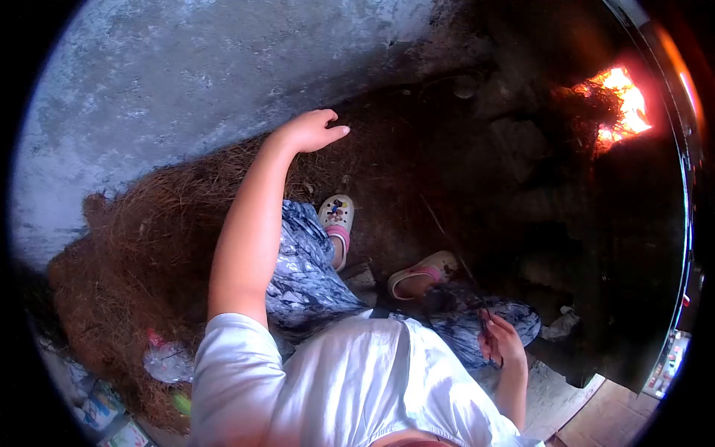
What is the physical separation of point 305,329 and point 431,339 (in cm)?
23.4

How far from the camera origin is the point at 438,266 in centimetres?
70.9

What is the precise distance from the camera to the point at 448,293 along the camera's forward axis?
0.579m

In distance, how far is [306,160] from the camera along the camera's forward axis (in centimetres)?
76.9

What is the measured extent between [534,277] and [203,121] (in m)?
1.297

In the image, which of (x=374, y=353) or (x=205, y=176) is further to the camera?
(x=205, y=176)

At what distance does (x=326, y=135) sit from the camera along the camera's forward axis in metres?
0.308

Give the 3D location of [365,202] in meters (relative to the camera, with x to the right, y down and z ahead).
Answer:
(0.011, -0.053, 0.792)

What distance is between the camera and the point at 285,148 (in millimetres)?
264

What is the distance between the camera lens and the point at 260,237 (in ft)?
0.831

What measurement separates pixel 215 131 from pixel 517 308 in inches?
39.86

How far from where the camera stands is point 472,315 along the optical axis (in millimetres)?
466

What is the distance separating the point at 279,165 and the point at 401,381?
0.945 feet

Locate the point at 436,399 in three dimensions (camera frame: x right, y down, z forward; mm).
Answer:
(85, 207, 188)

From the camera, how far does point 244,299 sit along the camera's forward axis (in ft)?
0.781

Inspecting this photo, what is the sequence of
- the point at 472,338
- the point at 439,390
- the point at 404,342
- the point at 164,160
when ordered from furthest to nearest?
the point at 164,160
the point at 472,338
the point at 404,342
the point at 439,390

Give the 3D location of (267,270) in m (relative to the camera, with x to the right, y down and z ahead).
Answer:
(-0.121, 0.066, 0.268)

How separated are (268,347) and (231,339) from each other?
0.139 feet

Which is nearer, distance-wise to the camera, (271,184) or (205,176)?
(271,184)

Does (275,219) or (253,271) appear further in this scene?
(275,219)

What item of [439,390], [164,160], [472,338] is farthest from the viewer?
[164,160]

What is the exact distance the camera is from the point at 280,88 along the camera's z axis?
566 millimetres

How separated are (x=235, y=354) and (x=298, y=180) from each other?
687 millimetres
